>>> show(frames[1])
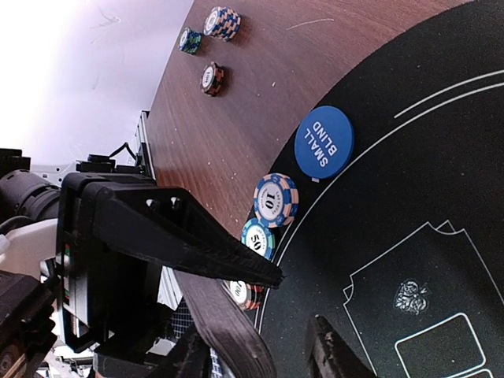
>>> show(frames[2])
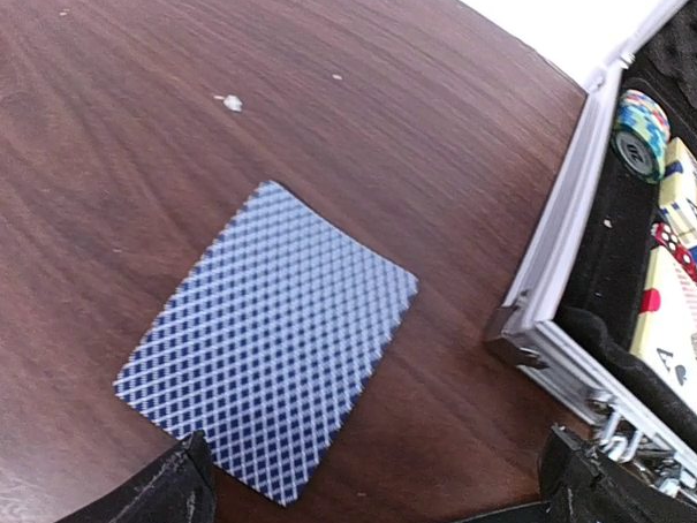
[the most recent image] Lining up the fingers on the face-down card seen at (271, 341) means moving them 3 centimetres left and 2 centimetres up.
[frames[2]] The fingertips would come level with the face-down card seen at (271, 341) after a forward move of 3 centimetres.
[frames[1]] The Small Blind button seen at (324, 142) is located 12 centimetres from the end effector's fingertips.
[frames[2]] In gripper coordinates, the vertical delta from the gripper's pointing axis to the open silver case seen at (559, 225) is 4 centimetres up.
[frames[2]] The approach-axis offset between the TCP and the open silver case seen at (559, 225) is 7 centimetres.
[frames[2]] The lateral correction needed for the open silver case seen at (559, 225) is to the right.
